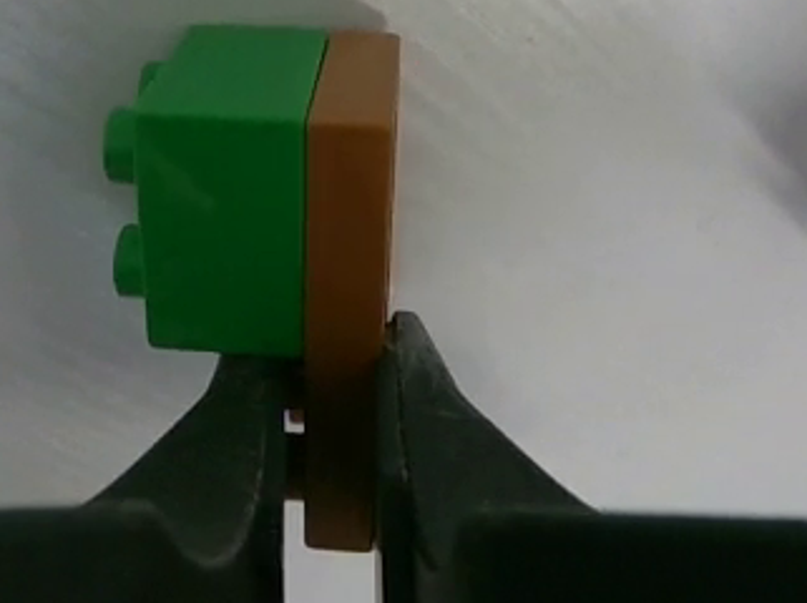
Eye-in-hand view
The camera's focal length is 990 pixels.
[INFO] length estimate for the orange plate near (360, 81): 6.8cm.
